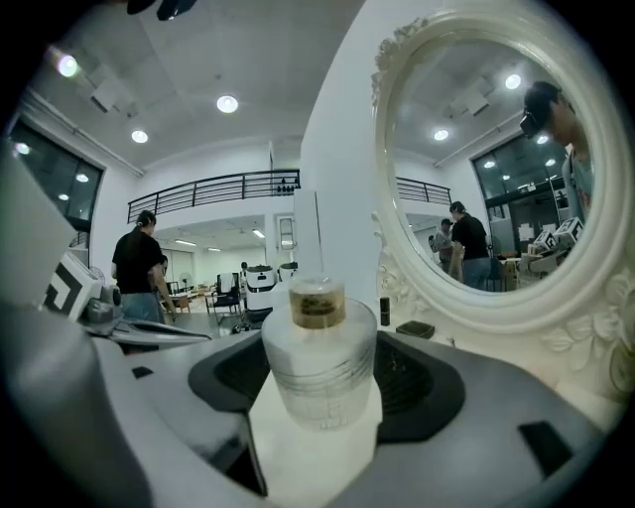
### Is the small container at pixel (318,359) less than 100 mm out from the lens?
Yes.

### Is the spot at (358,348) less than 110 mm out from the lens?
Yes.

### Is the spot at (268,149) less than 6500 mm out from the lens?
Yes.

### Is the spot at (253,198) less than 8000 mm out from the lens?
Yes.

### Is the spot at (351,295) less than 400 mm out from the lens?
No.

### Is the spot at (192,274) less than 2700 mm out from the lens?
No.

